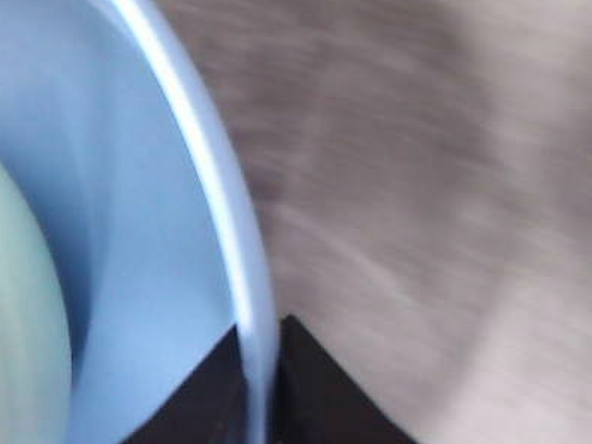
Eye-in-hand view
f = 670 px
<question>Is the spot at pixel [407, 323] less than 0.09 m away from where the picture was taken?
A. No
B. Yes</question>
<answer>A</answer>
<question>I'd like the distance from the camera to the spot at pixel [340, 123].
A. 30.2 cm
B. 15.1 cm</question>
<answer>B</answer>
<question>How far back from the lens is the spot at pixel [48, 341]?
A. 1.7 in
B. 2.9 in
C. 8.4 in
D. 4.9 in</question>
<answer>D</answer>
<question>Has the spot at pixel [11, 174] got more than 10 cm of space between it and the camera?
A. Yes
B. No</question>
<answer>A</answer>
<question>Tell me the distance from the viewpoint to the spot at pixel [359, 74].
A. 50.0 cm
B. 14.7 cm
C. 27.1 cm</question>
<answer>B</answer>
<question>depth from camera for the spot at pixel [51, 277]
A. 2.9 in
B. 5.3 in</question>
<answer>B</answer>
